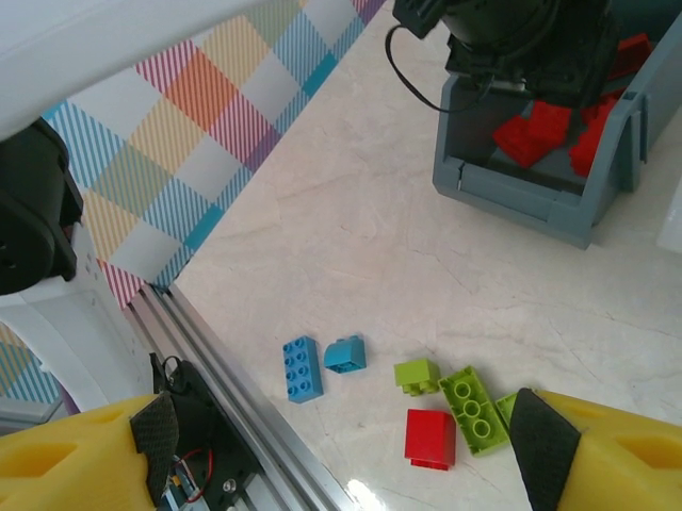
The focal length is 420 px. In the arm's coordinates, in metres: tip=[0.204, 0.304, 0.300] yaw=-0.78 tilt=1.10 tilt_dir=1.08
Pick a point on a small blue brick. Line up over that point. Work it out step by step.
Small blue brick: at (346, 355)
Spot straight below the gripper: (538, 488)
Gap right in the picture: about -0.142 m
Gap up in the picture: about 0.118 m
Picture right, in the arm's axes = (cos(yaw), sin(yaw)) = (cos(-0.78), sin(-0.78)) = (0.711, -0.703)
Picture up, in the arm's axes = (-sin(yaw), cos(yaw)) = (0.703, 0.711)
Move = gap right * picture right + gap up * picture up = -0.142 * (0.711, -0.703) + 0.118 * (0.703, 0.711) = (-0.018, 0.184) m
Target = tip + move = (0.204, 0.304) + (-0.018, 0.184) = (0.186, 0.488) m
Distance to move = sqrt((-0.018)^2 + 0.184^2) = 0.185 m
Lined up before moving (within 0.02 m)? 0.185 >= 0.02, so no
